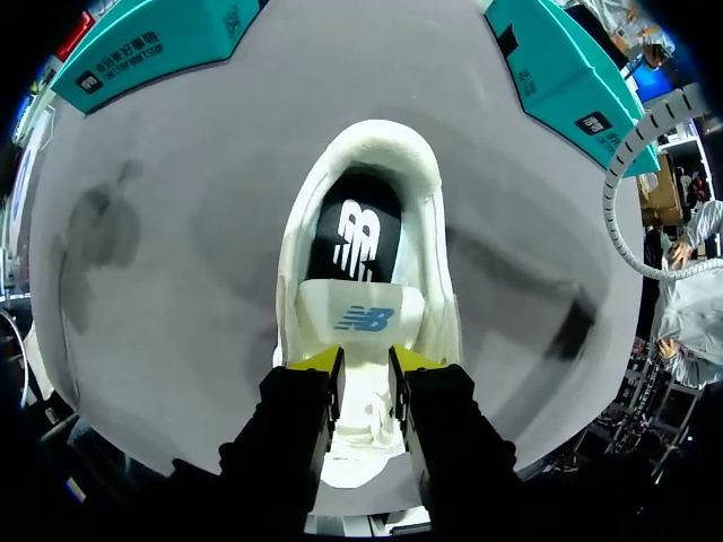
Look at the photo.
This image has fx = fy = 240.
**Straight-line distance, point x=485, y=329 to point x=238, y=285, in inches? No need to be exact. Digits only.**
10

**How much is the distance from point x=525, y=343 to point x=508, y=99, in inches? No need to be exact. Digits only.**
13

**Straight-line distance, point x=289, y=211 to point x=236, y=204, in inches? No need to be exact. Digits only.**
2

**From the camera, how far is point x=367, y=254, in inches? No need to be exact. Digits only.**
6

